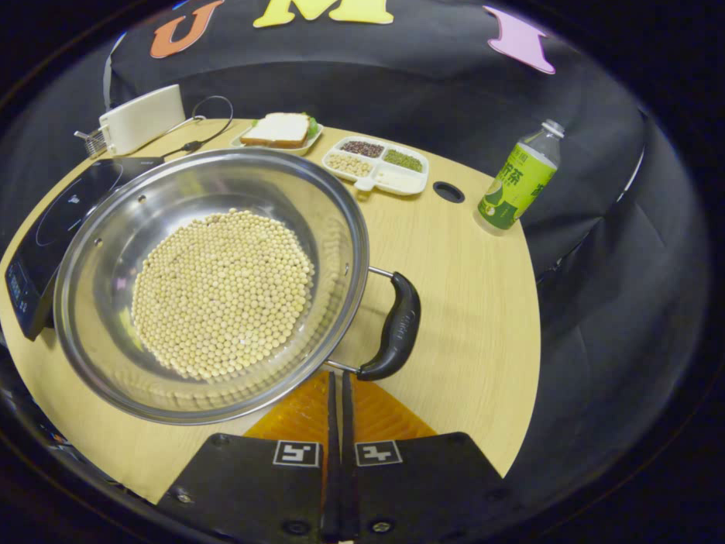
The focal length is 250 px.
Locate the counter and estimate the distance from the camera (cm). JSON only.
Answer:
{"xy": [465, 303], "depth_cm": 24.9}

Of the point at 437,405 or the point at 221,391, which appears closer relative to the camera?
the point at 221,391

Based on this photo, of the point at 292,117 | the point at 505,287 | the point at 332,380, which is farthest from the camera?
the point at 292,117

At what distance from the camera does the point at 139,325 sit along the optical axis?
15.3cm

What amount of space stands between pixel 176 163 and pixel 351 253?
0.220 meters

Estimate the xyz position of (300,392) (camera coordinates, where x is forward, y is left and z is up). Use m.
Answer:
(0.111, 0.030, -0.070)

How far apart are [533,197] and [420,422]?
12.75 inches

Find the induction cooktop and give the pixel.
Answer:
[57, 225]

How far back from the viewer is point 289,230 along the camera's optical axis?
0.232 metres

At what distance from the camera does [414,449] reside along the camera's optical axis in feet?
0.203

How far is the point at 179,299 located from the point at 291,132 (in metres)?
0.354

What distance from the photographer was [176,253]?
199 mm

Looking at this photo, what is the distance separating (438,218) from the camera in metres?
0.325

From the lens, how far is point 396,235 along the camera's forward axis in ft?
0.953

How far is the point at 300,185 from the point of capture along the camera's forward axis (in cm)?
21.1

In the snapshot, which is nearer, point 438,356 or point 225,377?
point 225,377

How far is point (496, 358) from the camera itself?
0.709ft

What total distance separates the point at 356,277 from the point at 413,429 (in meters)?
0.095

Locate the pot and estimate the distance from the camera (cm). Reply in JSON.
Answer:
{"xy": [209, 287], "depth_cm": 19.2}

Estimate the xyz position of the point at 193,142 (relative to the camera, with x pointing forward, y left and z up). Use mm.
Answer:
(333, 313, 287)
